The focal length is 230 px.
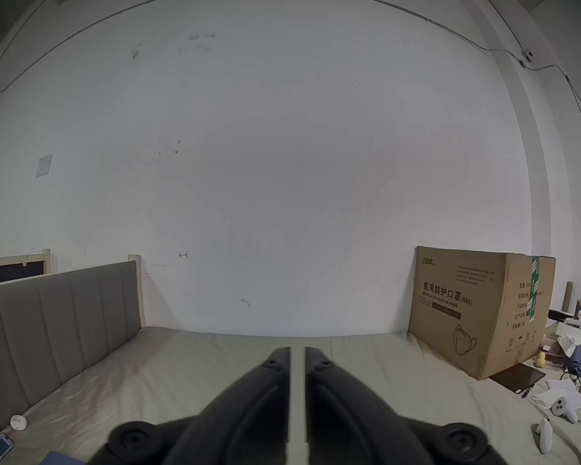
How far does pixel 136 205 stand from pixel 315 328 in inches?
46.59

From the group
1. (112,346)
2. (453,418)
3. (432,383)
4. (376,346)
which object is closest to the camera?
(453,418)

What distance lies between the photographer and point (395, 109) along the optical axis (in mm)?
1170

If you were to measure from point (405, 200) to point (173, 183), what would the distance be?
126.0 centimetres

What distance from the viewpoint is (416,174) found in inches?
45.83

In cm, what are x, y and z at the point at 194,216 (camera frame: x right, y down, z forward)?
(-48.9, -8.9, 109.1)

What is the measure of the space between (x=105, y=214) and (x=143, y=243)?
34.6 cm

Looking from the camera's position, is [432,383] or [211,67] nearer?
[432,383]

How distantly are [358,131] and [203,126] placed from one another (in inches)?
33.47

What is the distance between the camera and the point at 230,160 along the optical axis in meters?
1.111

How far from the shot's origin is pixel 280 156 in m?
1.125

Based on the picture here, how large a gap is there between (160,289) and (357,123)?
55.39 inches

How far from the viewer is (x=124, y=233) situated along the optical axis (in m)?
1.061

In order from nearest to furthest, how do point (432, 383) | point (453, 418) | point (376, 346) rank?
1. point (453, 418)
2. point (432, 383)
3. point (376, 346)

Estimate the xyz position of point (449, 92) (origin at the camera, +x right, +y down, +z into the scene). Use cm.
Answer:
(115.3, -107.5, 120.0)

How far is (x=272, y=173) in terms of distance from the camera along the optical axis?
1.120 meters

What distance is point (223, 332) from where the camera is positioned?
1075mm

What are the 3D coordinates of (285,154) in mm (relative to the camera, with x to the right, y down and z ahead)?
(-29, -402, 1127)

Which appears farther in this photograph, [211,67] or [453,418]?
[211,67]

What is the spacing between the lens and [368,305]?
1.125 meters

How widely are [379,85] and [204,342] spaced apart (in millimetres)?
1751

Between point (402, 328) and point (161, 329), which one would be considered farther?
point (402, 328)

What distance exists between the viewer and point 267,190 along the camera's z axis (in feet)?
3.660
